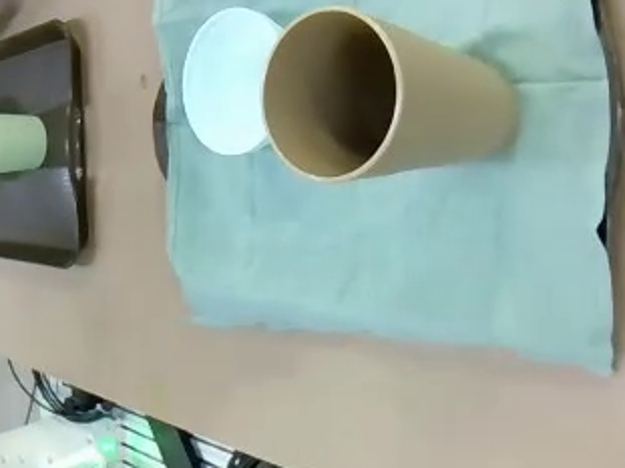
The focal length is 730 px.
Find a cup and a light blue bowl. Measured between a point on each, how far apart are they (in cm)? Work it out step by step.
Cup: pixel (368, 99), depth ≈ 42.6 cm
Light blue bowl: pixel (230, 53), depth ≈ 53.8 cm
Offset across the image ≈ 10.6 cm
Depth offset = 53.8 − 42.6 = 11.2 cm
Total distance = √(offset across the image² + depth offset²) = √(10.6² + 11.2²) = 15.4 cm
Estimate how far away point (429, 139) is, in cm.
34.7
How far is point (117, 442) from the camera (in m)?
1.110
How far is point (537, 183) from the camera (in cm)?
41.4
